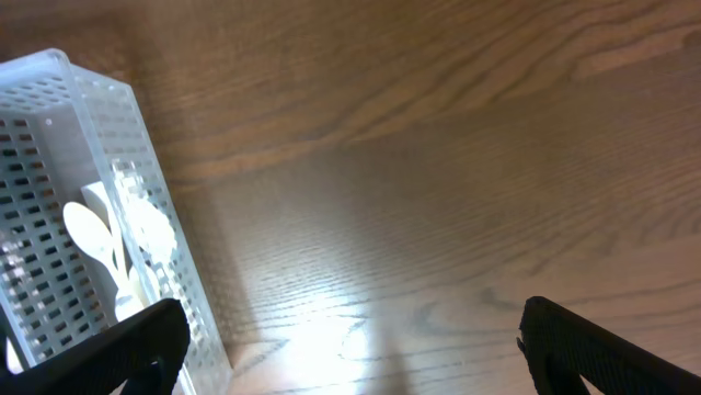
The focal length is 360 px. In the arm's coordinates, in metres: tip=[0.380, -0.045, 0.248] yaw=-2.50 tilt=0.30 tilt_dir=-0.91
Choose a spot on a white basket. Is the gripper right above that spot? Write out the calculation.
White basket: pixel (73, 135)
Where the gripper would land: (350, 197)
Offset right in the image: about -0.272 m
Offset up in the image: about 0.060 m
Image right, in the arm's axes = (cos(yaw), sin(yaw)) = (cos(-2.50), sin(-2.50)) = (-0.801, -0.598)
Image up, in the arm's axes = (-sin(yaw), cos(yaw)) = (0.598, -0.801)
Move = offset right * image right + offset up * image up = -0.272 * (-0.801, -0.598) + 0.060 * (0.598, -0.801) = (0.254, 0.115) m
Target = tip + move = (0.380, -0.045) + (0.254, 0.115) = (0.634, 0.070) m
Distance to move = sqrt(0.254^2 + 0.115^2) = 0.279 m
Lined up (within 0.02 m)? 0.279 >= 0.02, so no
